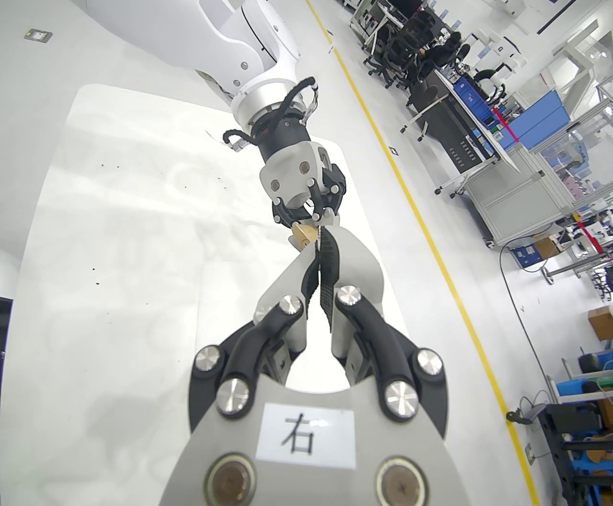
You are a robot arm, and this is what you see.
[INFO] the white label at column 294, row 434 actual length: 0.9 in
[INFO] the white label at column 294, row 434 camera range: 2.0 in
